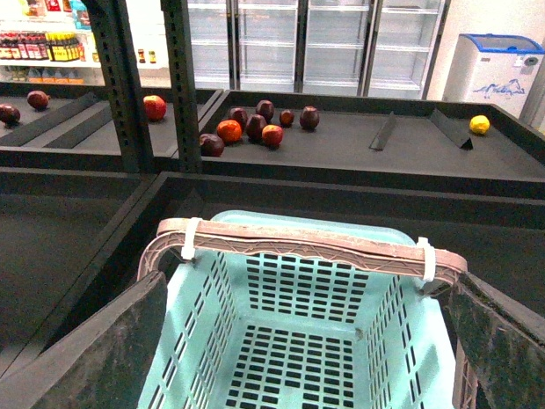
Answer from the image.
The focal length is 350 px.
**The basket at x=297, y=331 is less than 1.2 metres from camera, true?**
yes

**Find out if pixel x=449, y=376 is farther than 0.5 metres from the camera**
no

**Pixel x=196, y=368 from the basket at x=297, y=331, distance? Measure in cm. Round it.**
Roughly 20 centimetres.

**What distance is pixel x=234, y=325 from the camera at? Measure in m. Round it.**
Pixel x=234, y=325 sits about 0.56 metres away.

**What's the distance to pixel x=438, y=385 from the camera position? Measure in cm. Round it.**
30 centimetres from the camera.

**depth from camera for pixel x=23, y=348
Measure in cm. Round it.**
Depth: 47 centimetres.

